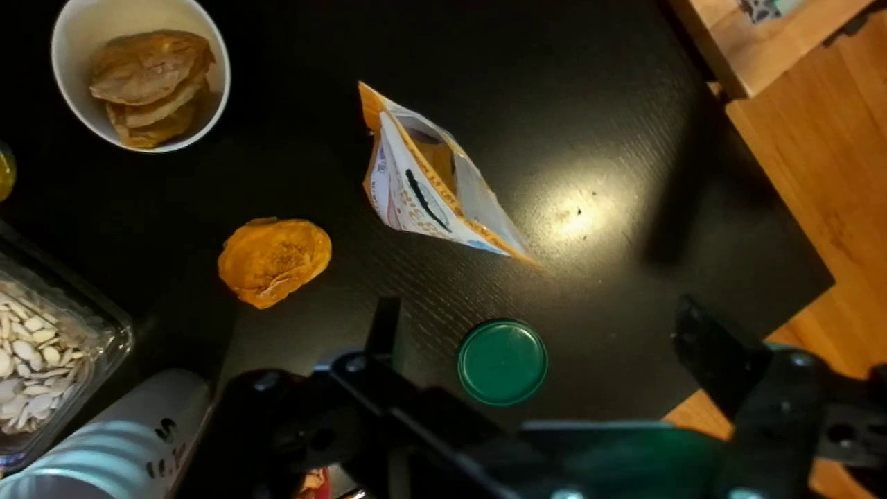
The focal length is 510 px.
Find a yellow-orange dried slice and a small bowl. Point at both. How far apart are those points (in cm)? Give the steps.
Yellow-orange dried slice: pixel (275, 255), depth ~ 44.9 cm
Small bowl: pixel (93, 21), depth ~ 35.9 cm
Difference in the image plane ~ 19.2 cm
Depth difference = 44.9 - 35.9 = 9.0 cm
Straight-line distance = sqrt(difference in the image plane**2 + depth difference**2) = sqrt(19.2**2 + 9.0**2) = 21.2 cm
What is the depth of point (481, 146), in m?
0.444
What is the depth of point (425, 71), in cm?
42.7
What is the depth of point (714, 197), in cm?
47.0
